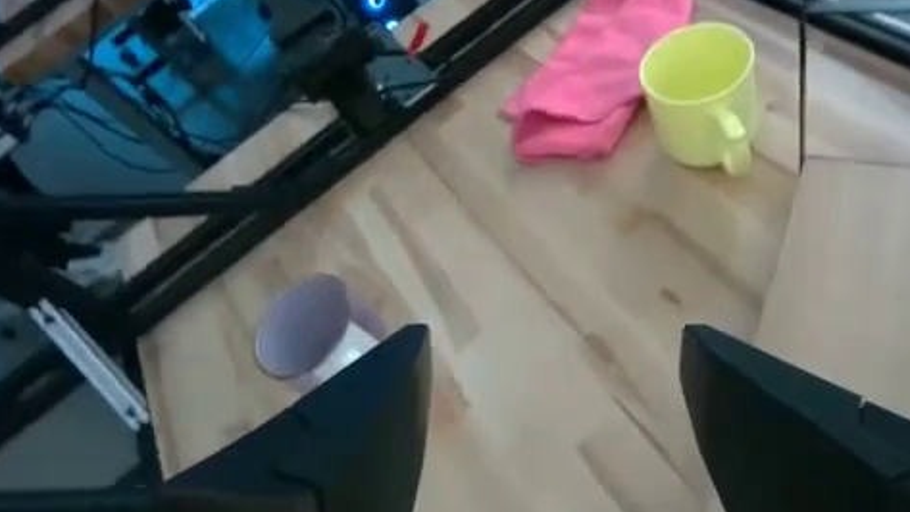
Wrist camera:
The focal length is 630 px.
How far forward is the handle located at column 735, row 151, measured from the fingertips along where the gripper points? 0.387 m
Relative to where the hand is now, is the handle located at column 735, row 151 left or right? right
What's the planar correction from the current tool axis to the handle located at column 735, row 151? 0.163 m to the right and 0.048 m down
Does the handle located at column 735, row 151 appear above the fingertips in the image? yes
